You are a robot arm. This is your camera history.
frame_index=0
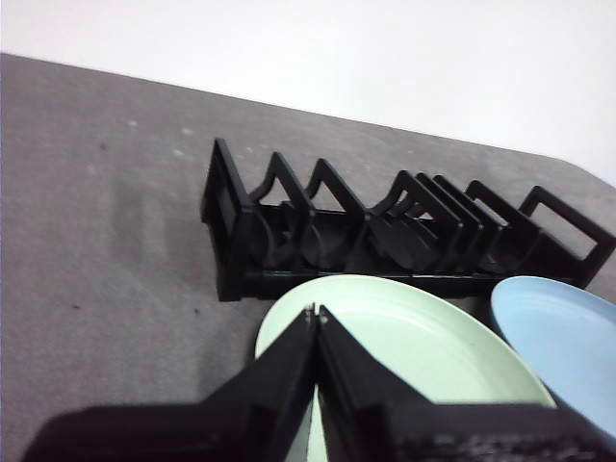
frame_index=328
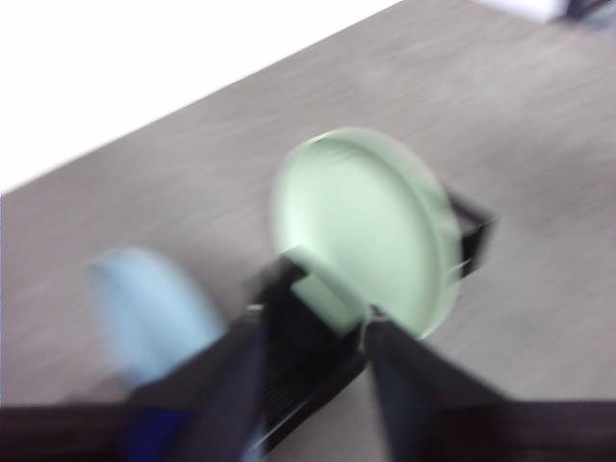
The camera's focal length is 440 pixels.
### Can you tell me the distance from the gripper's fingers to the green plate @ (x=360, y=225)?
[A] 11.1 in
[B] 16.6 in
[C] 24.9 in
A

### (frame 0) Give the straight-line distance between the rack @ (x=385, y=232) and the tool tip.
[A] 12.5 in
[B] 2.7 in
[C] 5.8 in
A

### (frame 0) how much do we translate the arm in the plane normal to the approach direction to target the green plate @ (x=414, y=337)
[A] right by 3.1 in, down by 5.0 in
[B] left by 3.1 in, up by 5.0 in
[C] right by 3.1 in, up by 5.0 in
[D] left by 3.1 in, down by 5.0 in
A

